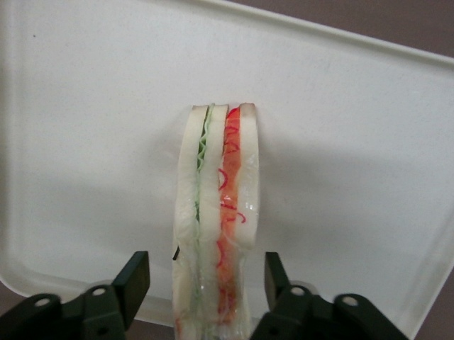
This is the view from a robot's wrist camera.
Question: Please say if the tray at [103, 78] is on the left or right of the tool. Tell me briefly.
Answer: The answer is left.

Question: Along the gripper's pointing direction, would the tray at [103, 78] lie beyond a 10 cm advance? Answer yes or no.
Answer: No

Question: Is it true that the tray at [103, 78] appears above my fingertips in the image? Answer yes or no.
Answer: Yes.

